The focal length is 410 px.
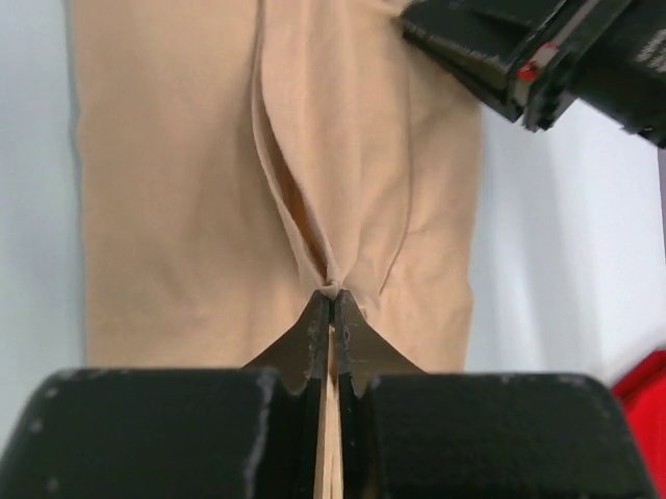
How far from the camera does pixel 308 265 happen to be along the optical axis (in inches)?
6.88

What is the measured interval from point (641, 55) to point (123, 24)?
0.224 meters

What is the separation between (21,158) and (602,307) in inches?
17.90

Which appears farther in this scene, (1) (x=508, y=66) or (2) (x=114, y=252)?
(1) (x=508, y=66)

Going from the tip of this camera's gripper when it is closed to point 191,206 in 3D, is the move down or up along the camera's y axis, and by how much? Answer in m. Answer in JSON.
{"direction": "up", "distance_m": 0.035}

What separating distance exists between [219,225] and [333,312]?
8.7 cm

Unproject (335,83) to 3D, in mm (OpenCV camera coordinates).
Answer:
(1, -84, 210)

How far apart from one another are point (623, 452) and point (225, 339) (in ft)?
0.562

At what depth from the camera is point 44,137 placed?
0.159 meters

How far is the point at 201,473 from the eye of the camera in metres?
0.029

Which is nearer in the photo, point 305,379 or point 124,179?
point 305,379

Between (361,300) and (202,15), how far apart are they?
0.511 ft

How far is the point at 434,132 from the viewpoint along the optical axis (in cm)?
24.9

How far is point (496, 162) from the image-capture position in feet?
0.985

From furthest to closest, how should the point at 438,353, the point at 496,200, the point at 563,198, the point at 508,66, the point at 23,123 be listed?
the point at 563,198, the point at 496,200, the point at 438,353, the point at 508,66, the point at 23,123

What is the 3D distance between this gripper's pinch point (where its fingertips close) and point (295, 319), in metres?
0.054

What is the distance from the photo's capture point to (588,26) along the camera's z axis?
0.594 ft

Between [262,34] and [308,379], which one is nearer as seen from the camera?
[308,379]

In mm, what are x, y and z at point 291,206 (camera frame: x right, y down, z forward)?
(-20, -18, 189)

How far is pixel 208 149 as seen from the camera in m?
0.184

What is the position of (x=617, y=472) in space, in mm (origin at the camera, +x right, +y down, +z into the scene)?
(21, 17, 29)

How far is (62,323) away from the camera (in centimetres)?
16.2

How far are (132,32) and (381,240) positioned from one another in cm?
15.1

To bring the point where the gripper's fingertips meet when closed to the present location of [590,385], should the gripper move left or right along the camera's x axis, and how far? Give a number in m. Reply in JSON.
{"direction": "right", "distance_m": 0.023}

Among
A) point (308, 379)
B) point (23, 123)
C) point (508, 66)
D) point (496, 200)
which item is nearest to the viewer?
point (308, 379)

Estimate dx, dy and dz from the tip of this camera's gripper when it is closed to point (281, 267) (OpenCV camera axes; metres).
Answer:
(-0.023, -0.007, 0.046)

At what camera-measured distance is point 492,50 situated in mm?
199
